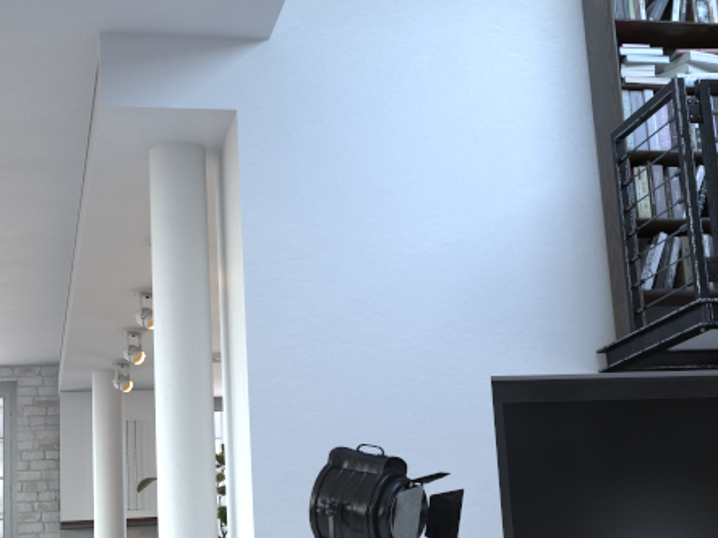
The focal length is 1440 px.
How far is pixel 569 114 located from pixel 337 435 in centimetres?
172

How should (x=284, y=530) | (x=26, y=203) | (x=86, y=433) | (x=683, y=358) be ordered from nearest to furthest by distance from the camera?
1. (x=284, y=530)
2. (x=683, y=358)
3. (x=26, y=203)
4. (x=86, y=433)

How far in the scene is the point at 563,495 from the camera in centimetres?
579

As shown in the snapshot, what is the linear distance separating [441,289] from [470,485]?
79 centimetres

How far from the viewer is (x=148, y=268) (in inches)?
322

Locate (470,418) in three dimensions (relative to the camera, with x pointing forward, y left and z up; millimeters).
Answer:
(5663, -443, -593)

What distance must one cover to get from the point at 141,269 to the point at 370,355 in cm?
290

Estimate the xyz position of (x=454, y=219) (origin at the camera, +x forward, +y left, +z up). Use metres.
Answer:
(5.85, -0.39, 0.20)

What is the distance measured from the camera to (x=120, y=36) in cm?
573

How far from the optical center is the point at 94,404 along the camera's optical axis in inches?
442

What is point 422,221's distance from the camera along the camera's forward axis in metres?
5.82

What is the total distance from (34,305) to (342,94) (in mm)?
5053

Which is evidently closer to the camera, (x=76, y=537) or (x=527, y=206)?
(x=527, y=206)

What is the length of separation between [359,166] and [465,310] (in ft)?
2.38

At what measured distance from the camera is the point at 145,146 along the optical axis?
242 inches

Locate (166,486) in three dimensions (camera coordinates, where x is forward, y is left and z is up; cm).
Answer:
(579, 77, -87)

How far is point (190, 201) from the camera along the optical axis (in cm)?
606

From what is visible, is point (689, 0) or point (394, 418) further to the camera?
point (689, 0)

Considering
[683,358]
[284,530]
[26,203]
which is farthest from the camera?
[26,203]

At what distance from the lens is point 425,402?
5.64 meters

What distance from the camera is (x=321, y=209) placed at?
5735 millimetres

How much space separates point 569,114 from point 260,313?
1608 mm

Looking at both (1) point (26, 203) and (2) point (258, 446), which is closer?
(2) point (258, 446)
